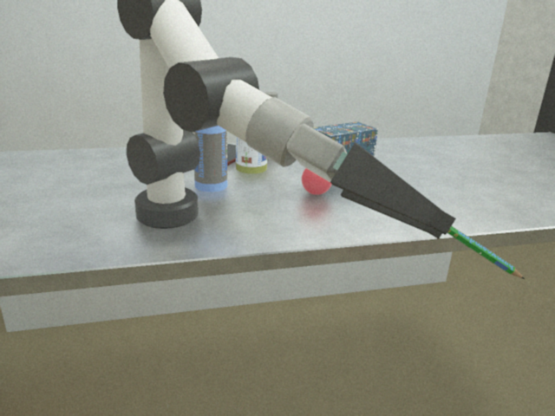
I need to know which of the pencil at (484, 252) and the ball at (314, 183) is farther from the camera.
The ball, by depth.

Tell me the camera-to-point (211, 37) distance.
Roughly 133.2 centimeters from the viewpoint.

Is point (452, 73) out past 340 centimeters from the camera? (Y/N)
N

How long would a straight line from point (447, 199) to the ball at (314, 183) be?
About 25.2 centimeters apart.

